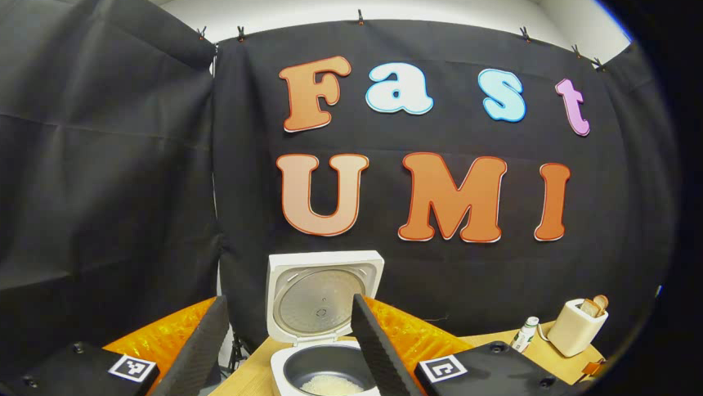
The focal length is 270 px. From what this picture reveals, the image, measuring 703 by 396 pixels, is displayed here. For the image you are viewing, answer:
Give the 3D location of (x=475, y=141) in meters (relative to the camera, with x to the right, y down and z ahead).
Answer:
(0.409, -0.196, 0.764)

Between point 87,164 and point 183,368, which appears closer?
point 183,368

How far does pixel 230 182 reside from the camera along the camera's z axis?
0.89 meters

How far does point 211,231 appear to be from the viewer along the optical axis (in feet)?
2.86

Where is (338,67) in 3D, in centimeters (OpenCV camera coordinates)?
(-2.4, -52.1, 82.3)

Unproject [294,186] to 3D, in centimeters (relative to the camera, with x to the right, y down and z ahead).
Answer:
(-18.7, -4.1, 84.9)

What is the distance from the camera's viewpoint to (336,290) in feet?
1.45

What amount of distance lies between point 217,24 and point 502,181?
1431 mm

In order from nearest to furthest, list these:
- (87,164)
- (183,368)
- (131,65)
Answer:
(183,368) < (87,164) < (131,65)

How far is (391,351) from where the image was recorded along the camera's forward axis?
0.306 ft

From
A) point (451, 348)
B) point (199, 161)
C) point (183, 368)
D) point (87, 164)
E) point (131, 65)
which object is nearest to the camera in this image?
point (183, 368)

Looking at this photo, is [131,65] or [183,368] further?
[131,65]

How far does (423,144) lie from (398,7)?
0.74 m

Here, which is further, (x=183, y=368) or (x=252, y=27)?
(x=252, y=27)

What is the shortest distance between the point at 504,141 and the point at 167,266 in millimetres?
1179

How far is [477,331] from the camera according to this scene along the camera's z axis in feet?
2.54

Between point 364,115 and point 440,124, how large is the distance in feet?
0.82

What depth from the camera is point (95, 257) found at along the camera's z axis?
15.32 inches

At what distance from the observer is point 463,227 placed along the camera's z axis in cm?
78.1

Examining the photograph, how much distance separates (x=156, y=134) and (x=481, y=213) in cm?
104.9

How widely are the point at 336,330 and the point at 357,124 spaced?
26.32 inches

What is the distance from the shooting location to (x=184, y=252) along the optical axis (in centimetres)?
72.6

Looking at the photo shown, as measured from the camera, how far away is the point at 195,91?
78.5 centimetres
